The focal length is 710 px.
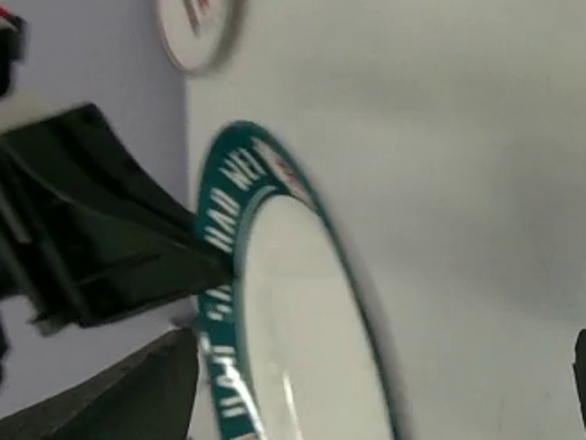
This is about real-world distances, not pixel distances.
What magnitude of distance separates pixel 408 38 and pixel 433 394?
0.265 meters

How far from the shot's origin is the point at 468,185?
0.466 meters

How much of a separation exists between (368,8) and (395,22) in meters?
0.036

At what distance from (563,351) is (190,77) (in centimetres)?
57.0

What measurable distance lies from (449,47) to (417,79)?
39 millimetres

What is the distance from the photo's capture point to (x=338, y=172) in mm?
601

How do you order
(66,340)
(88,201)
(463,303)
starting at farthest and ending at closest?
(66,340), (463,303), (88,201)

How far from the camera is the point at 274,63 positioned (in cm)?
67.1

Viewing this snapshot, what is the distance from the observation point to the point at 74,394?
0.109 m

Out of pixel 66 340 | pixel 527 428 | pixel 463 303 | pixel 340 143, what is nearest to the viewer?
pixel 527 428

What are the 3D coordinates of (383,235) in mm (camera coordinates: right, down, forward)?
(72, 12, 555)

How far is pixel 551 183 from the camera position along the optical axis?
40.7 cm

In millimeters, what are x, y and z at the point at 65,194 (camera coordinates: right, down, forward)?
(-98, -11, 323)

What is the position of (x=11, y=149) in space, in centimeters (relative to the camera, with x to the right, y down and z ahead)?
(-12.2, -3.1, 32.7)

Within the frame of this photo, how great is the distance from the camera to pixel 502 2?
42.3 centimetres

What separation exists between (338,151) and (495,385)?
0.238 m

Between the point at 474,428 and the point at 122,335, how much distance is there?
0.572 m

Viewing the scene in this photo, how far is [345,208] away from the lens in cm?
59.7

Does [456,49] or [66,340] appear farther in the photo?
[66,340]

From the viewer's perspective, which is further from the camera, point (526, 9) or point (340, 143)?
point (340, 143)

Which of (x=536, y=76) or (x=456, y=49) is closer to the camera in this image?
(x=536, y=76)

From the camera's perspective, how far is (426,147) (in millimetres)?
501

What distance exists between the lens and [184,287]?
1.067ft
